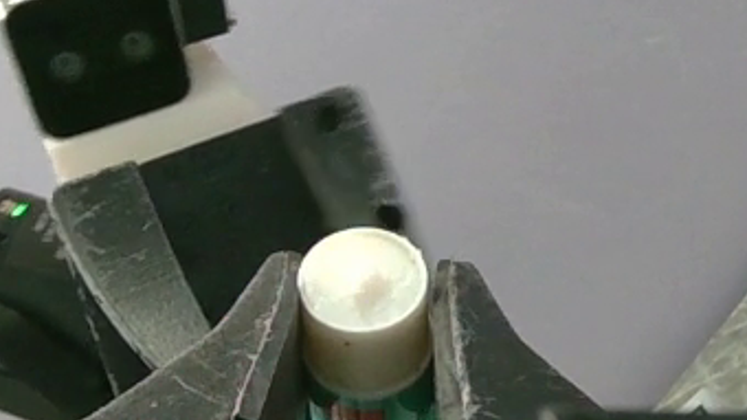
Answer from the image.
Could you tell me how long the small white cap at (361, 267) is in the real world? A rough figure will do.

0.02 metres

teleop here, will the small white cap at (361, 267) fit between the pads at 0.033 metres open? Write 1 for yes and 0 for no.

1

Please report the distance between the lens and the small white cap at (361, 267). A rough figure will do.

0.13 metres

